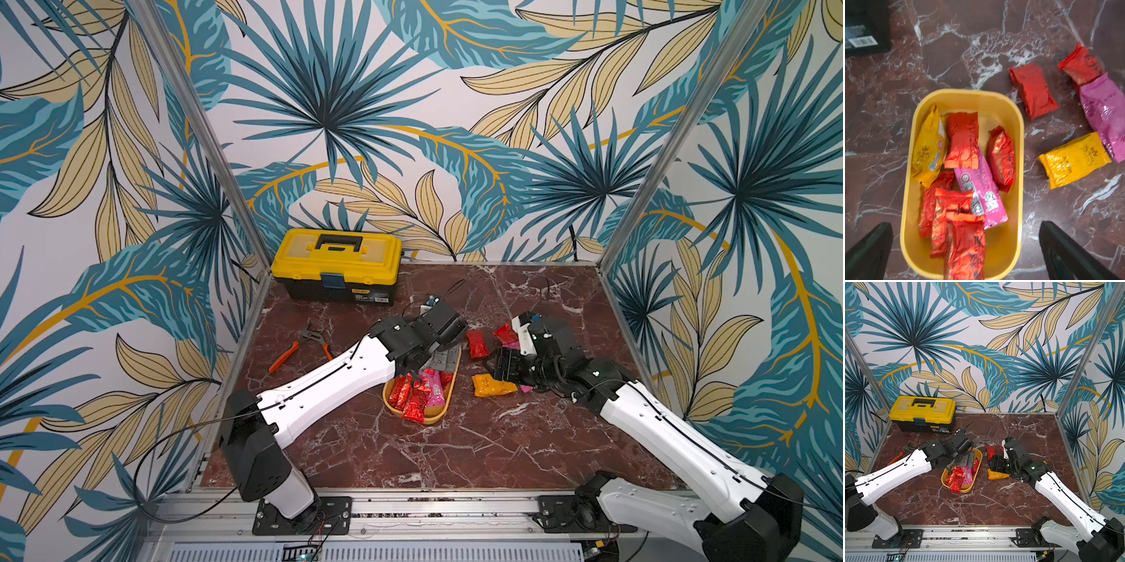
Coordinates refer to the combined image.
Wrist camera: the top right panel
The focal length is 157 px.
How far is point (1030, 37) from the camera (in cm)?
31.8
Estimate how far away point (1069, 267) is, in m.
0.07
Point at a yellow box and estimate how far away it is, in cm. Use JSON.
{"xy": [1010, 242], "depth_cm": 22.7}
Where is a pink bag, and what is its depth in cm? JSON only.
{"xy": [1107, 116], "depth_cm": 26.1}
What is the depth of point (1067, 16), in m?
0.32
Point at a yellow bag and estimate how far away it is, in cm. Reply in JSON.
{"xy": [1073, 159], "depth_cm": 25.4}
